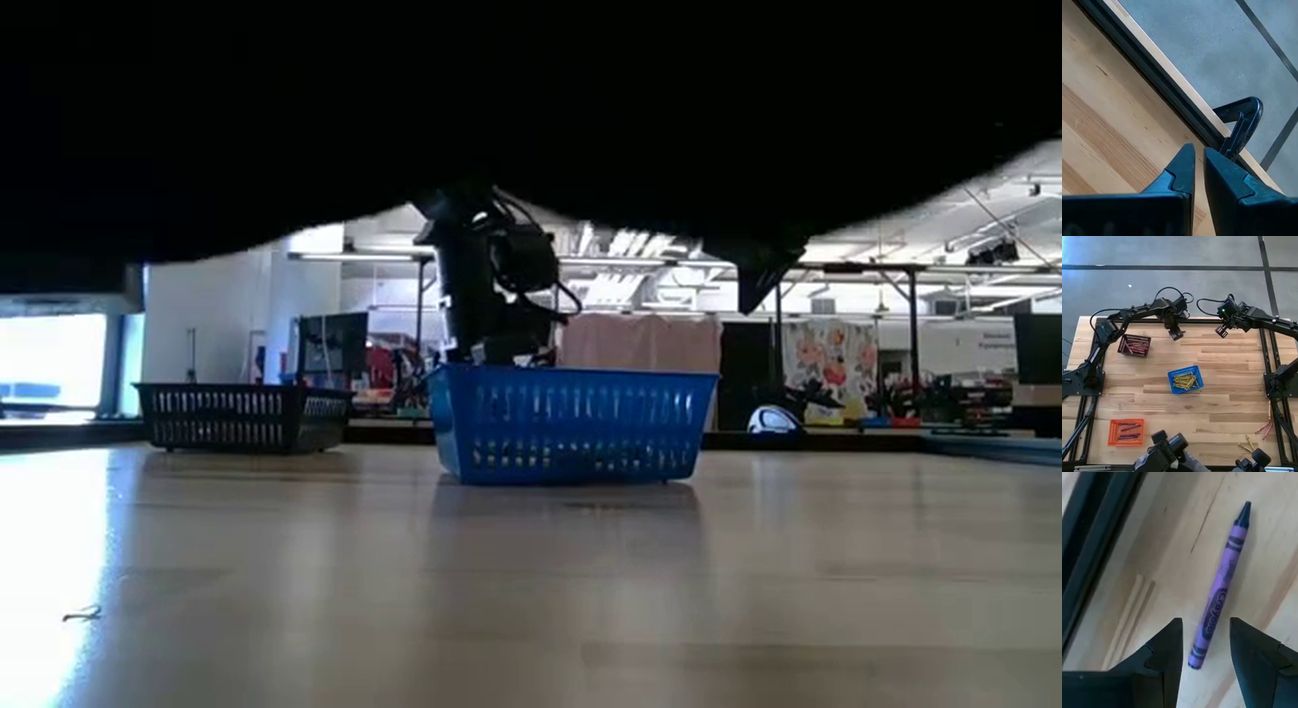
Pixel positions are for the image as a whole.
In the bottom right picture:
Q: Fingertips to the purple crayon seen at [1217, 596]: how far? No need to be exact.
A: The gap is 2 centimetres.
